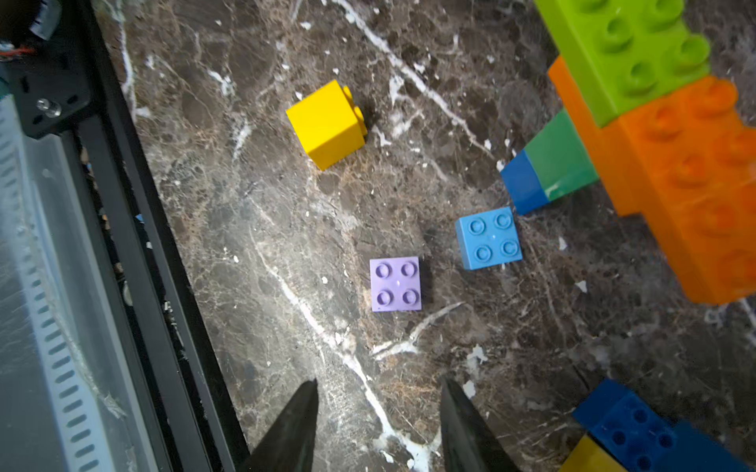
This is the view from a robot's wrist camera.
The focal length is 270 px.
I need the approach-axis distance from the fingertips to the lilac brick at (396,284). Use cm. 7.8 cm in the pointing direction.
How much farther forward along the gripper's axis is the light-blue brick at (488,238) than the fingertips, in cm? The light-blue brick at (488,238) is 8.7 cm ahead.
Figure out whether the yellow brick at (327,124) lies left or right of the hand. Left.
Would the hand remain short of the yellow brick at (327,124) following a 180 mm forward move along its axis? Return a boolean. false
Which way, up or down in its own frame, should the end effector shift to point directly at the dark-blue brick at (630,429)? Go down.
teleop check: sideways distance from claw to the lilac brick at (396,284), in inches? My estimate is 0.5 in to the right.
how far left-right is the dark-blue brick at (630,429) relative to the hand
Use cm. My estimate is 14.3 cm to the right.
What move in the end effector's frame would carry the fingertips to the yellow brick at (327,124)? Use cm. Shift 3.2 cm to the left, 7.5 cm up and 12.2 cm forward.
